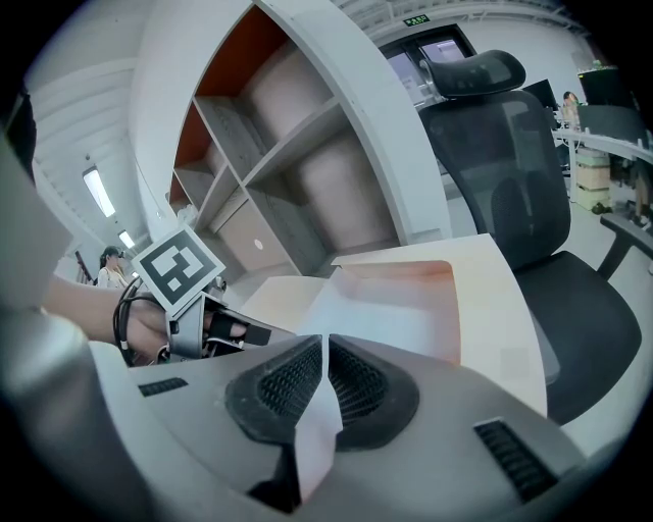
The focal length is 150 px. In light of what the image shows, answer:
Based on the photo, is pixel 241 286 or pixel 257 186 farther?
pixel 241 286

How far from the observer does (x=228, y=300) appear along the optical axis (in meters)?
0.58

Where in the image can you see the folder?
(318, 430)

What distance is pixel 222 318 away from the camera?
0.427 ft

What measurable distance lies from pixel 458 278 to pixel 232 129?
497 millimetres

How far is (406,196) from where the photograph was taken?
283 mm

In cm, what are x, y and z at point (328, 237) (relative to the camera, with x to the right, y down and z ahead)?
(1.0, -7.0, 44.6)

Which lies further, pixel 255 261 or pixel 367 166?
pixel 255 261

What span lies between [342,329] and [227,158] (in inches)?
15.66

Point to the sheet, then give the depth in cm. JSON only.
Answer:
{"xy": [351, 301], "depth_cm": 25.3}

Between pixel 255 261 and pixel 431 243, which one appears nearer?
pixel 431 243

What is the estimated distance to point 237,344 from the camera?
5.11 inches

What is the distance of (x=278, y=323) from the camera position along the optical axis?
0.946ft

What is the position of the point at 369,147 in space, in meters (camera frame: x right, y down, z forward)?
(0.057, -0.143, 0.164)

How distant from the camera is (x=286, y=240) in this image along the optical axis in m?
0.36

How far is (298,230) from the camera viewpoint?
1.311 feet

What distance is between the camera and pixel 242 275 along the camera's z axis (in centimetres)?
80.4

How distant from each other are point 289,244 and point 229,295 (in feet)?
1.59

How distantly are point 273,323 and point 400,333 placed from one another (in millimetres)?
237
